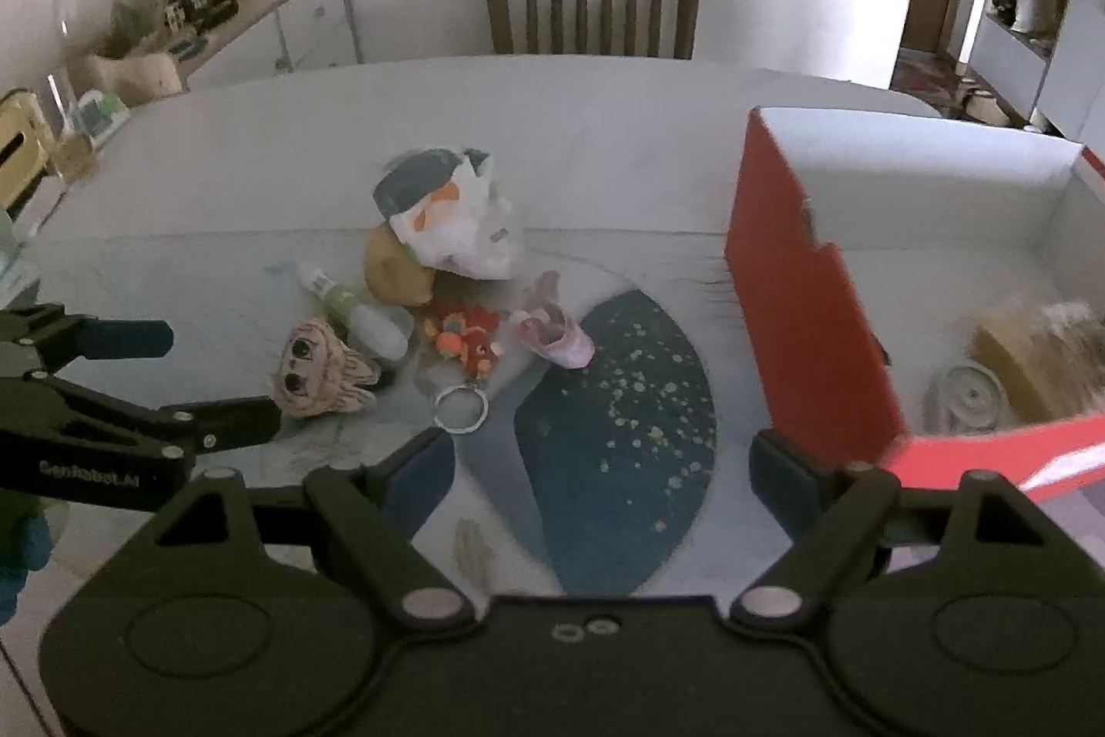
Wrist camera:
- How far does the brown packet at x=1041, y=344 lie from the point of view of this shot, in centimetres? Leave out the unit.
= 25.8
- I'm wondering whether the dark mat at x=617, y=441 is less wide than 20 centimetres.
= Yes.
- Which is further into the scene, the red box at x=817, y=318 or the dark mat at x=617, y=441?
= dark mat
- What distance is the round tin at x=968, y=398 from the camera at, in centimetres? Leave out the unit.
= 26.5
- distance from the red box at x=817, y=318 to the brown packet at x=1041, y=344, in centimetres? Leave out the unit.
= 16.7
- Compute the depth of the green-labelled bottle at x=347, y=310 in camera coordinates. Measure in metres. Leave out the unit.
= 0.289
